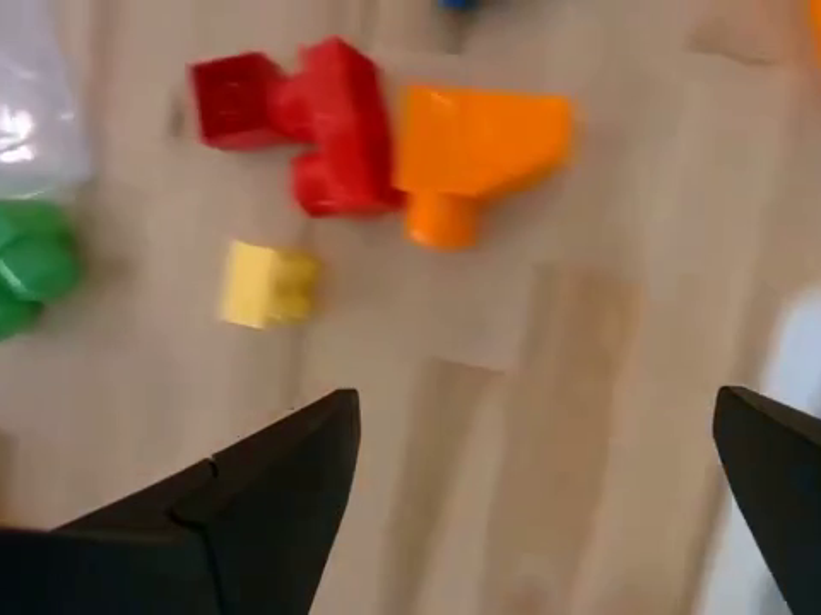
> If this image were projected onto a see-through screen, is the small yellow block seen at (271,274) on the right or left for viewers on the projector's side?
left
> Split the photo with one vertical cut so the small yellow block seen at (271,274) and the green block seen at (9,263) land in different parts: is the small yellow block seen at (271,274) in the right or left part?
right
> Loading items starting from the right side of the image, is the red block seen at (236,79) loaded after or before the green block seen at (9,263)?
before
